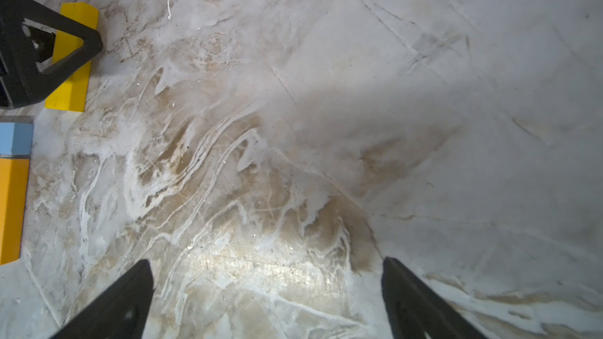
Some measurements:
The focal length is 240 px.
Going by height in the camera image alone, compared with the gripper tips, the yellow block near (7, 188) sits higher.
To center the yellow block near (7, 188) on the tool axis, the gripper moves 24.1 cm left and 5.0 cm down.
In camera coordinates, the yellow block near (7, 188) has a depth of 21.9 cm.
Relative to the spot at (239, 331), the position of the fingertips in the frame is higher.
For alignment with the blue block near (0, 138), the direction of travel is left.
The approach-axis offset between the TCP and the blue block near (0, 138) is 13.7 cm.
